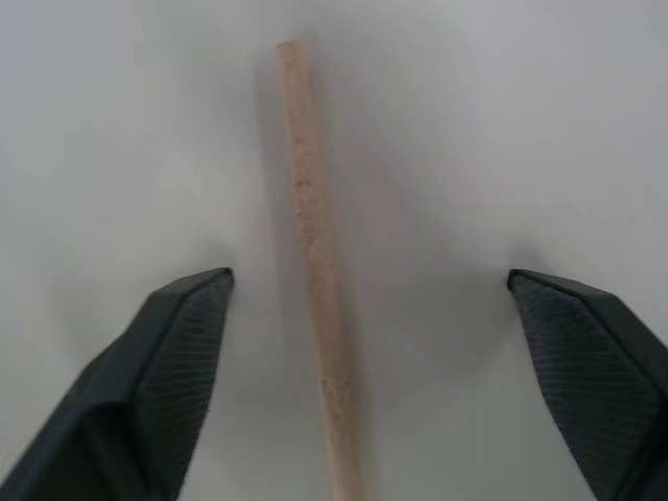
The range from the camera to point 480,182 is 99 mm.
The range from the camera to the chopstick at 314,262 is 99 mm.
The range from the camera to point 338,329 is 100 mm.
The range from the camera to point 367,310 is 100 mm.
The range from the camera to point 343,137 is 99 mm.
The range from the camera to point 510,249 is 99 mm.
In camera coordinates, point 279,406 has a depth of 98 mm.
